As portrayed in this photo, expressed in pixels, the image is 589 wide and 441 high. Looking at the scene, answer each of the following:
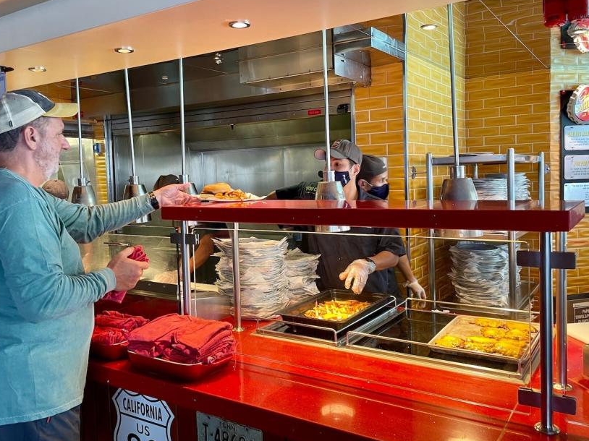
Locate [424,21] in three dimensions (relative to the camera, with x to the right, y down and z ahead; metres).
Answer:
(1.15, -1.76, 4.66)

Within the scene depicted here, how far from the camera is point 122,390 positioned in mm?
2350

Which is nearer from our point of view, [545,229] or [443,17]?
[545,229]

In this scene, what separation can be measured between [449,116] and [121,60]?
3697mm

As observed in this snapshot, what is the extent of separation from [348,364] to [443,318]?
1.62ft

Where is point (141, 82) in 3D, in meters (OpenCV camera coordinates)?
(-1.53, -1.37, 5.24)

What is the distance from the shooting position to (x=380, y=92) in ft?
14.3

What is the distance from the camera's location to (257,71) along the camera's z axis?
14.0 feet

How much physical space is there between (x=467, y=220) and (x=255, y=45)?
281cm

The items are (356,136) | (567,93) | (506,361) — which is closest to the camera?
(506,361)

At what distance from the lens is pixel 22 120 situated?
191 centimetres

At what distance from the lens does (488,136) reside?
5.77 meters

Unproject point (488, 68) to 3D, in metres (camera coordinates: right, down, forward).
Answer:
(2.03, -1.60, 5.55)

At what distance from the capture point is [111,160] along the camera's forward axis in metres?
6.28

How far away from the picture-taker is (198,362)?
2.03 metres

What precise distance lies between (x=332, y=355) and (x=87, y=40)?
1.79 metres

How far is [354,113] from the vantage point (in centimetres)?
450

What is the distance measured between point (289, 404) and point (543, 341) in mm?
834

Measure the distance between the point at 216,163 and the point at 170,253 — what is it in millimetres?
2940

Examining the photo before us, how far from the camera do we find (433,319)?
7.53 feet

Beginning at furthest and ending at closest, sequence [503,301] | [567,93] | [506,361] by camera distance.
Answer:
[567,93], [503,301], [506,361]

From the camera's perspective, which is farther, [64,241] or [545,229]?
[64,241]

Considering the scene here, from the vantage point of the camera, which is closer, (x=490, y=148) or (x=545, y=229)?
(x=545, y=229)
